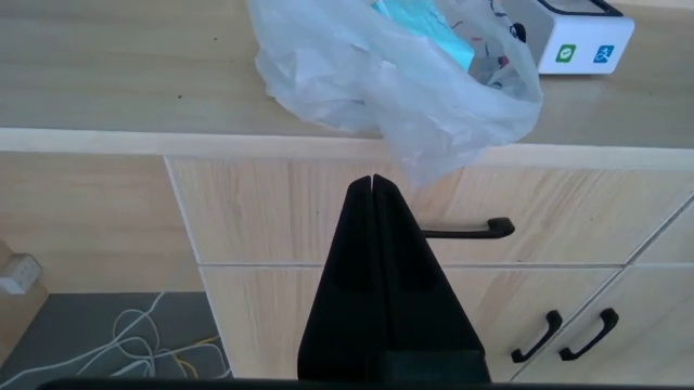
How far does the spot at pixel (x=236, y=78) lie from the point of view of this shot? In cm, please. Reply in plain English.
Its depth is about 30.5 centimeters.
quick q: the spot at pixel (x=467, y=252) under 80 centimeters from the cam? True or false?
True
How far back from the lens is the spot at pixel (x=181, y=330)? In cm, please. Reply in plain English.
Around 115.2 centimeters.
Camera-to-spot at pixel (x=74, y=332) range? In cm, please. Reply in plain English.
It's roughly 112.6 centimeters from the lens.
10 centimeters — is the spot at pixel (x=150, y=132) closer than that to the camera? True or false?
False
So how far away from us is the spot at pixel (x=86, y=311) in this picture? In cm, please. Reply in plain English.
Somewhere near 117.0 centimeters.
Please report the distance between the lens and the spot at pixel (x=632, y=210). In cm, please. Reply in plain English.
Depth: 34.2 centimeters.
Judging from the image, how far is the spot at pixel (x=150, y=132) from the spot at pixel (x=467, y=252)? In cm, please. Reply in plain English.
It's about 31.5 centimeters.
